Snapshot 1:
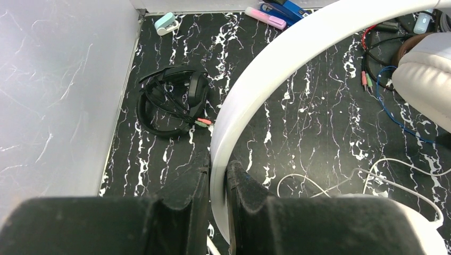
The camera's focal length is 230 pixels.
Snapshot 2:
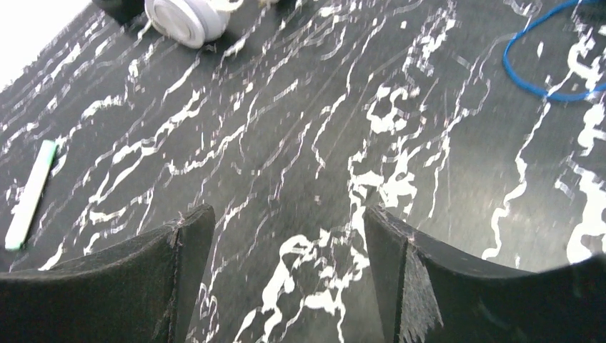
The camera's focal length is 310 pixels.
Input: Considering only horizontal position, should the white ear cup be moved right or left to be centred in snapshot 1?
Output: left
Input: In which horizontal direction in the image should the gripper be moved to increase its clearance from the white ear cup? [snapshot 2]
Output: right
